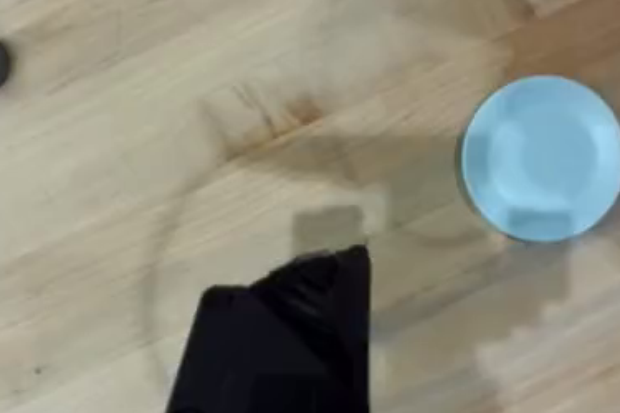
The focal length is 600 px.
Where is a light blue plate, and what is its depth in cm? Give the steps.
Position in the image: (543, 152)
Edge pixels: (485, 217), (603, 99)
Span in pixels = sqrt((603 - 485)^2 + (217 - 99)^2) = 167 px
Physical span: about 11.6 cm
Distance from the camera = focal length * physical span / span in pixels = 600 * 11.6 / 167 = 41.7 cm
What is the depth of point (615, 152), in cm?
41.9
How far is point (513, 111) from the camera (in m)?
0.416
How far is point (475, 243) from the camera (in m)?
0.424
